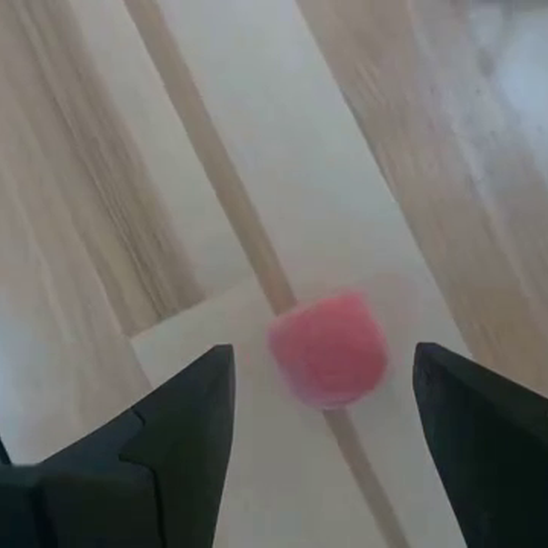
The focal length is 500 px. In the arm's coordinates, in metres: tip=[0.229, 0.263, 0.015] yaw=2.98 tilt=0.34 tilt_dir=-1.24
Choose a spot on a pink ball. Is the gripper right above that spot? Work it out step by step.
Pink ball: pixel (326, 335)
Going straight down, the gripper lands at: (333, 342)
Gap right in the image ≈ -0.001 m
Gap up in the image ≈ 0.002 m
Image right, in the arm's axes = (cos(yaw), sin(yaw)) = (cos(2.98), sin(2.98)) = (-0.987, 0.161)
Image up, in the arm's axes = (-sin(yaw), cos(yaw)) = (-0.161, -0.987)
Move = gap right × image right + gap up × image up = -0.001 × (-0.987, 0.161) + 0.002 × (-0.161, -0.987) = (0.001, -0.002) m
Target = tip + move = (0.229, 0.263) + (0.001, -0.002) = (0.230, 0.261) m
Distance to move = √(0.001² + (-0.002)²) = 0.002 m
Lined up (within 0.02 m)? 0.002 < 0.02, so yes
